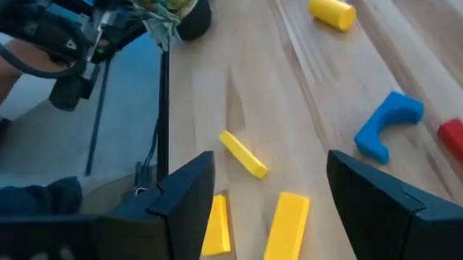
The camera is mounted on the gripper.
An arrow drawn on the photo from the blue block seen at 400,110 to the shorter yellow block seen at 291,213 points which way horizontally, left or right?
Left
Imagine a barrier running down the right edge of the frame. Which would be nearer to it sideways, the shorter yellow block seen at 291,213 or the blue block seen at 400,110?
The blue block
